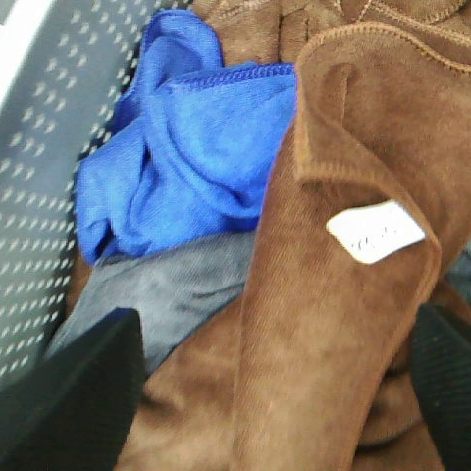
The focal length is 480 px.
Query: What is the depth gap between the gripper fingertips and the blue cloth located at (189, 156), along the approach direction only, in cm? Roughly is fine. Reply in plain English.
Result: In the gripper's forward direction, the gap from the tips to the blue cloth located at (189, 156) measures 13 centimetres.
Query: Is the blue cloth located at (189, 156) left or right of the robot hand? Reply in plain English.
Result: With respect to the fingers, the blue cloth located at (189, 156) is located on the left.
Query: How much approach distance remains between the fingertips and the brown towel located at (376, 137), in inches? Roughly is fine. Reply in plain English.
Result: In the pointing direction, the distance still to close between the jaws and the brown towel located at (376, 137) is 5 inches.
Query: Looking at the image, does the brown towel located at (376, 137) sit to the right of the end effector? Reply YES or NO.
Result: YES.
